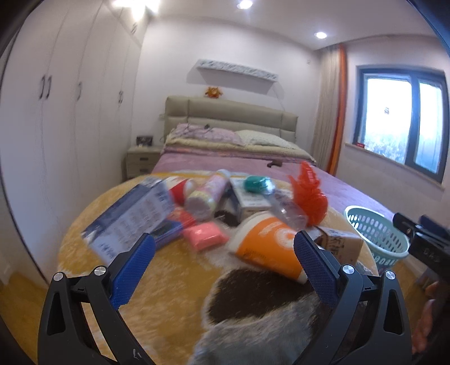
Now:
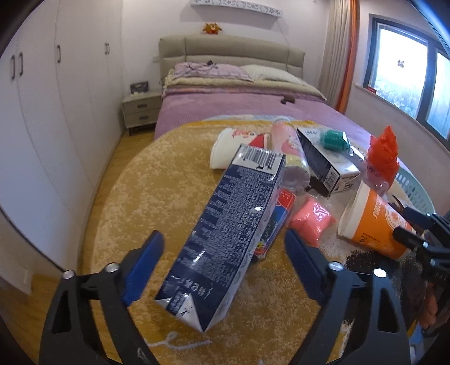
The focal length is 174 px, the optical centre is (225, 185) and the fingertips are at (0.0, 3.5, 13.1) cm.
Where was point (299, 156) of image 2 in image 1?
[205, 193]
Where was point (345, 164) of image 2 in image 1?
[257, 201]
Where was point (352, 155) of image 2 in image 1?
[269, 194]
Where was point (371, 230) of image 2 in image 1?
[255, 246]
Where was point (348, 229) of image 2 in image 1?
[232, 245]
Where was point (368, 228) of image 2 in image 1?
[251, 244]
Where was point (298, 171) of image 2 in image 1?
[199, 201]
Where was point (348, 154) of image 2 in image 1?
[265, 193]
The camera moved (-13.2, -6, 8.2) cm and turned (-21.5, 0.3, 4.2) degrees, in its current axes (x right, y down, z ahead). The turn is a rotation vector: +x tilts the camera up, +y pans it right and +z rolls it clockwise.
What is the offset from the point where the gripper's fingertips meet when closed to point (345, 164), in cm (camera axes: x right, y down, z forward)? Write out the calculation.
Match in image 1: (257, 201)
Lens distortion: too large to triangulate
Depth by eye: about 21.9 cm
Right of the camera: about 18.6 cm
Down from the camera: about -3.3 cm
Offset = (right, down, depth) - fingertips = (18.6, -3.3, 21.9) - (0.0, 3.5, 13.1) = (18.6, -6.8, 8.8) cm
Is that point where the fingertips would close? no
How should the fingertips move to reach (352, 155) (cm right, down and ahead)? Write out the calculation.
Match in image 1: (269, 194)
Lens distortion: too large to triangulate
Depth by eye: about 22.9 cm
Right of the camera: about 21.3 cm
Down from the camera: about -5.1 cm
Offset = (right, down, depth) - fingertips = (21.3, -5.1, 22.9) - (0.0, 3.5, 13.1) = (21.3, -8.6, 9.8) cm
Is that point where the fingertips would close? no
